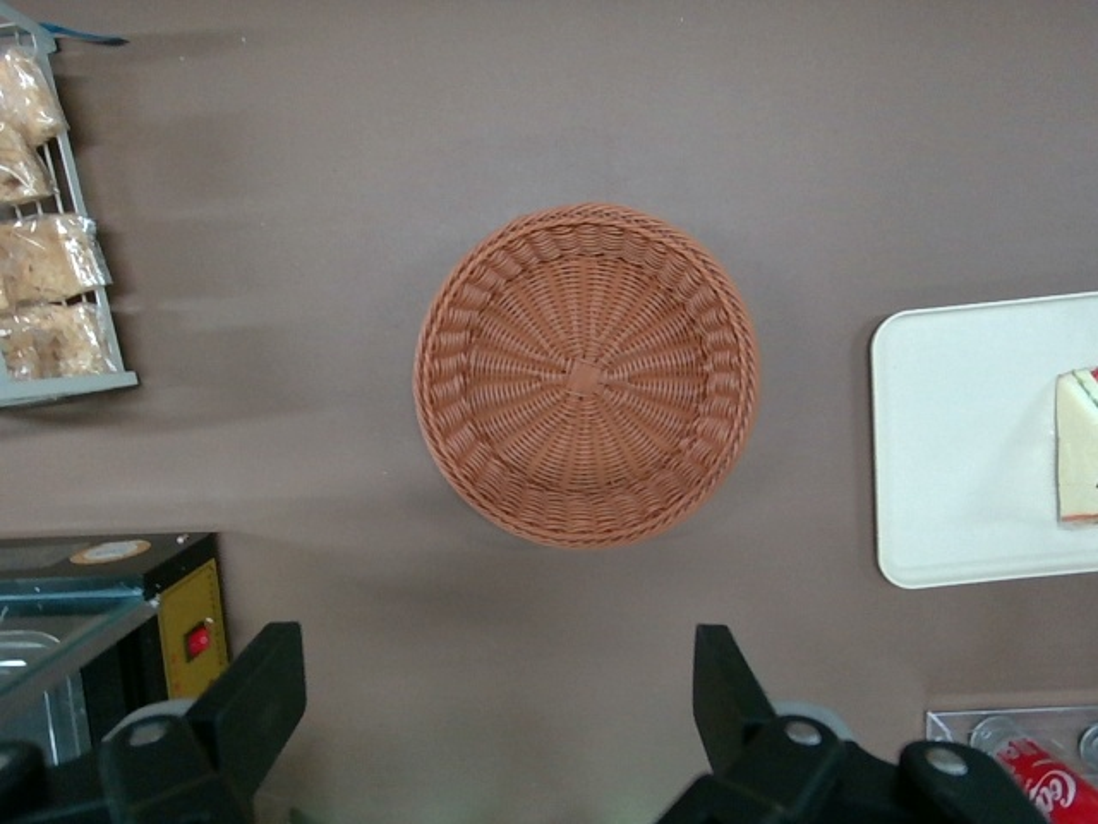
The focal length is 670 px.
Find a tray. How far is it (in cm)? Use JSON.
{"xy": [961, 447], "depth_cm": 62.4}
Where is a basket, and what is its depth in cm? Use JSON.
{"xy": [587, 373], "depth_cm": 60.7}
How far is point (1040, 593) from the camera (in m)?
0.644
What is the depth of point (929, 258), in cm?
60.1
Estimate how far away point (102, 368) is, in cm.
59.0
